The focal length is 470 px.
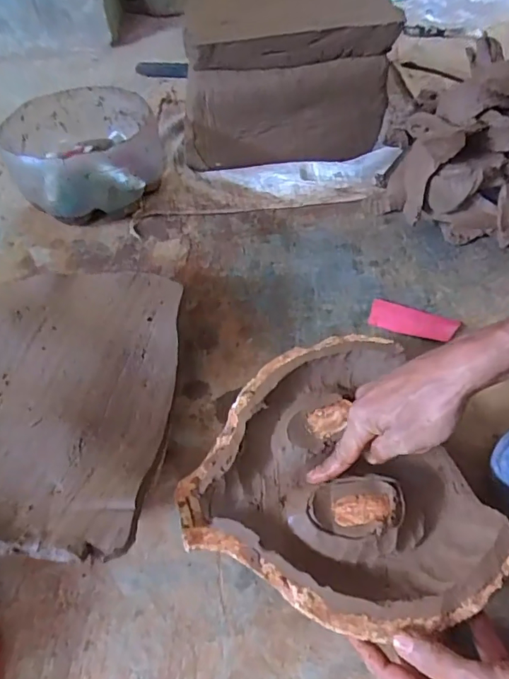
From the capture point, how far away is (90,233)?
2.430 ft

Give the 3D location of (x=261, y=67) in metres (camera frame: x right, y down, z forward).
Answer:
(0.009, -0.400, 0.690)

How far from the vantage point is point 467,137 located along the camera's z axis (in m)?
0.590

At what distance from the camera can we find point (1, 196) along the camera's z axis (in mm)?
790

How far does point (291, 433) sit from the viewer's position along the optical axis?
0.455 meters

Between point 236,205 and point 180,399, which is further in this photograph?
point 236,205

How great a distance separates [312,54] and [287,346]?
0.431m

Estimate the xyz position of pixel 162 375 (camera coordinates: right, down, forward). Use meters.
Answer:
(-0.101, 0.040, 0.510)

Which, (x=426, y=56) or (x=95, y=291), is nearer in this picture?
(x=95, y=291)

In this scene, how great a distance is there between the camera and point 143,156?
70.8 centimetres

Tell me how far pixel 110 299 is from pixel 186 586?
31.9 cm

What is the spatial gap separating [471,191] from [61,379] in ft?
1.823

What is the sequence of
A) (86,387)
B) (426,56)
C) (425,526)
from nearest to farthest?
1. (425,526)
2. (86,387)
3. (426,56)

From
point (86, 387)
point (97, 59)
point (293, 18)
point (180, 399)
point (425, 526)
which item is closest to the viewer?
point (425, 526)

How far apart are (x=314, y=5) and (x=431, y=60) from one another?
0.454 metres

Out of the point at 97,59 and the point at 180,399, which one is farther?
the point at 97,59

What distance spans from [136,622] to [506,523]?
330 millimetres

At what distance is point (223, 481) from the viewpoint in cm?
43.9

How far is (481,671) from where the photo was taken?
12.01 inches

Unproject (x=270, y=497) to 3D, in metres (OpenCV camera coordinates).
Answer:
(0.015, 0.150, 0.443)

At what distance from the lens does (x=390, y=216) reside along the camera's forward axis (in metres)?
0.732

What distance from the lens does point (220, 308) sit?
2.102 feet

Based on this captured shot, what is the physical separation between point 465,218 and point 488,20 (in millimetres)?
853
